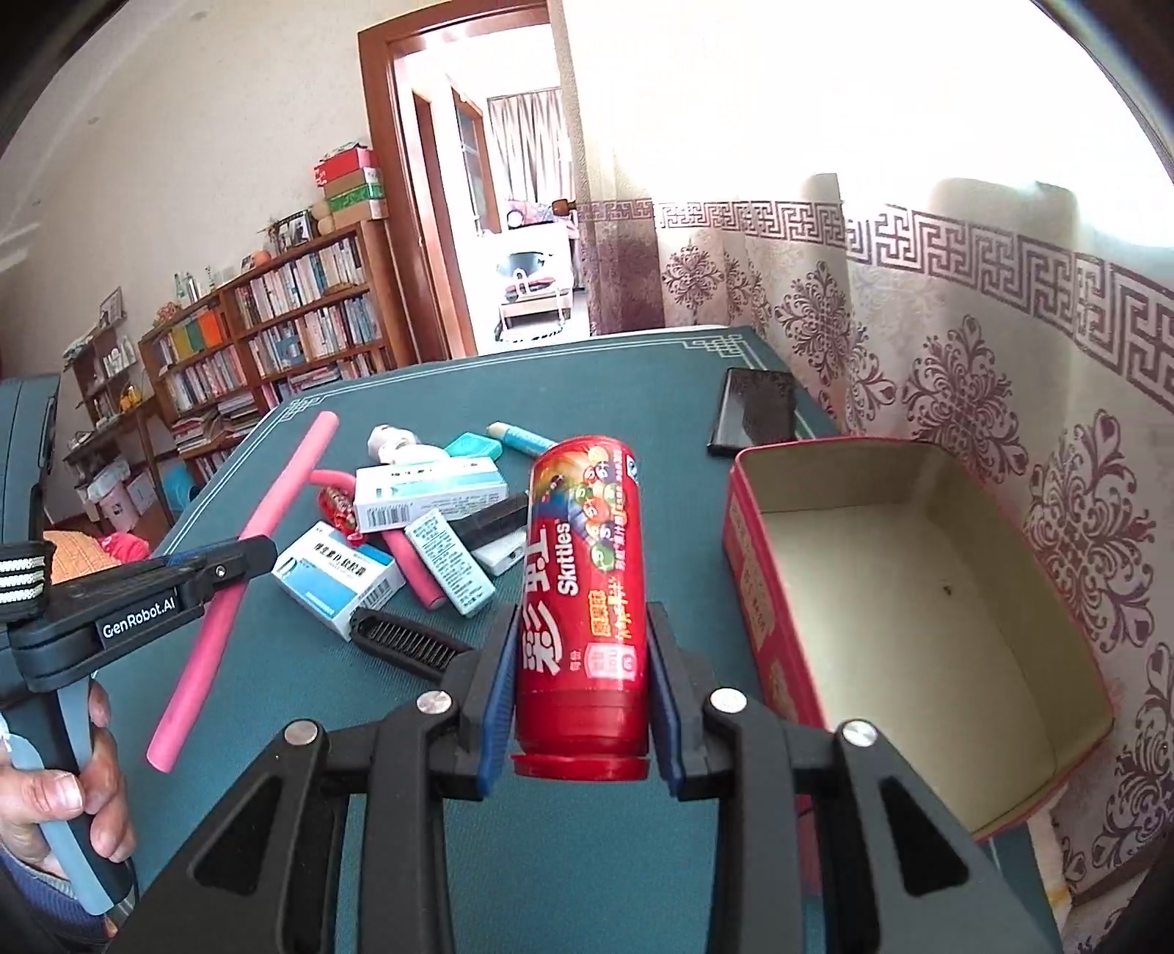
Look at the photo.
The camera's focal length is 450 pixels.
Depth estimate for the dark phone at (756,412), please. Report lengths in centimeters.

40.5 cm

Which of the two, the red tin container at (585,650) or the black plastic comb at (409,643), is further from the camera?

the black plastic comb

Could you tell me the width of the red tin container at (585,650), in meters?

0.029 m

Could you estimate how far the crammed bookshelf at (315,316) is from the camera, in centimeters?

159.3 cm

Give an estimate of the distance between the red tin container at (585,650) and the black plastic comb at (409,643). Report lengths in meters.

0.191 m

